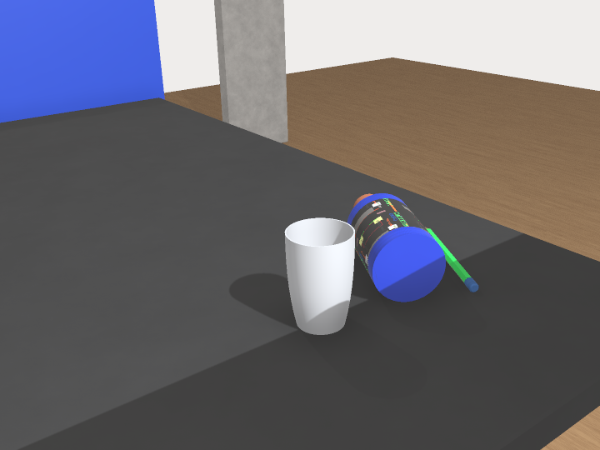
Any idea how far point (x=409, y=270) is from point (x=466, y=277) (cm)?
6.3
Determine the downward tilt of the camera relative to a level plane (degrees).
24
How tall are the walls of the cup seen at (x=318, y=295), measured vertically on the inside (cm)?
6.9
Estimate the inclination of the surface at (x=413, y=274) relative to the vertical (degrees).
0
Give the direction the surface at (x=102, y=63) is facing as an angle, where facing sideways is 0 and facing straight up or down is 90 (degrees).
0
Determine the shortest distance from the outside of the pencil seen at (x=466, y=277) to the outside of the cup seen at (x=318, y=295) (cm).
11.1
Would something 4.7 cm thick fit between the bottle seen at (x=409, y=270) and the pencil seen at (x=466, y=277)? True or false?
false
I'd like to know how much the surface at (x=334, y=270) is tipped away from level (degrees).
88
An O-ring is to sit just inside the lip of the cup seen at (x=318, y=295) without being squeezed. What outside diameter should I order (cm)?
5.0
